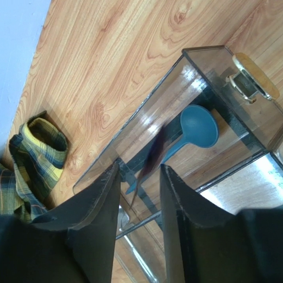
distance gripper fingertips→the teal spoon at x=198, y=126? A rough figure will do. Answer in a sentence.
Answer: The distance separating the teal spoon at x=198, y=126 from the fingertips is 9 centimetres.
